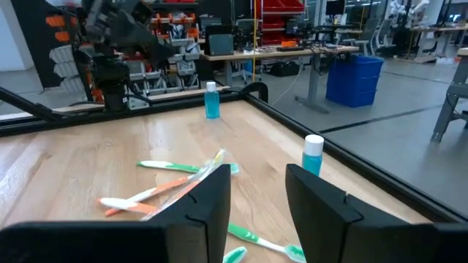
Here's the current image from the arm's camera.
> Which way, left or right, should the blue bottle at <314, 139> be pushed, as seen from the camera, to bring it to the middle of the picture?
Left.
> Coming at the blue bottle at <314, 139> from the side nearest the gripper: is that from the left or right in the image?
Left.
